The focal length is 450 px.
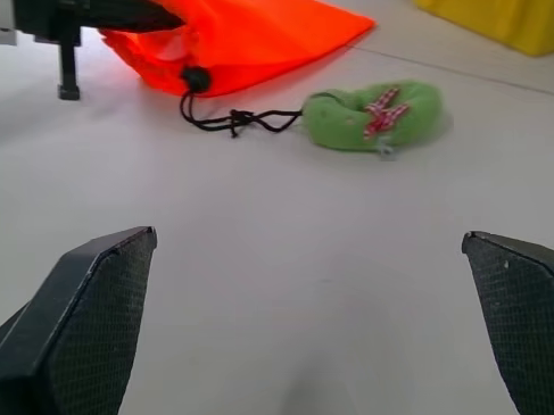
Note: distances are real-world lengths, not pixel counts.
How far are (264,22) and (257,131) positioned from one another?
117 millimetres

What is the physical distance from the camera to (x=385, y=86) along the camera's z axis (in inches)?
10.05

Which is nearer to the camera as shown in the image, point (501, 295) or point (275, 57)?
point (501, 295)

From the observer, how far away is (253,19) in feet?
1.041

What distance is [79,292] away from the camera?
0.066 meters

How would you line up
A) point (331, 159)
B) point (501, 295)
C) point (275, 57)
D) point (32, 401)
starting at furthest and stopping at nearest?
point (275, 57), point (331, 159), point (501, 295), point (32, 401)

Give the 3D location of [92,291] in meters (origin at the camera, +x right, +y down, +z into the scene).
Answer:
(-0.028, 0.013, 0.068)

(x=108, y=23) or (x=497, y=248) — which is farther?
(x=108, y=23)

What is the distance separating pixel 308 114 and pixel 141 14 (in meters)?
0.127

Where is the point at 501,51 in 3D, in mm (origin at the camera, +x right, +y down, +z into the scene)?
(160, -112, 325)

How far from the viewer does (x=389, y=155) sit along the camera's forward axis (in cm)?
22.5

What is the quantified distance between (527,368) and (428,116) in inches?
7.39

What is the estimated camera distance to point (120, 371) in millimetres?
77

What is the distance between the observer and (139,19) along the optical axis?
27.4cm

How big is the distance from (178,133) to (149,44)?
75mm

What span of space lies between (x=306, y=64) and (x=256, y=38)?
0.137 ft

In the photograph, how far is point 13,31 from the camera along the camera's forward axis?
24.6 cm

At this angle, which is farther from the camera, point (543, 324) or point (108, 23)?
point (108, 23)

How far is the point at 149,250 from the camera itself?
0.320 feet

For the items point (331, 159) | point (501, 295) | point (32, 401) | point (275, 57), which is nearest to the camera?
point (32, 401)

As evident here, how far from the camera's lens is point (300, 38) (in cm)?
33.7

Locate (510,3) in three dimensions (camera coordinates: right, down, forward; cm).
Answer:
(16.2, -14.1, 31.5)

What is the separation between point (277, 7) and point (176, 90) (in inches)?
4.75
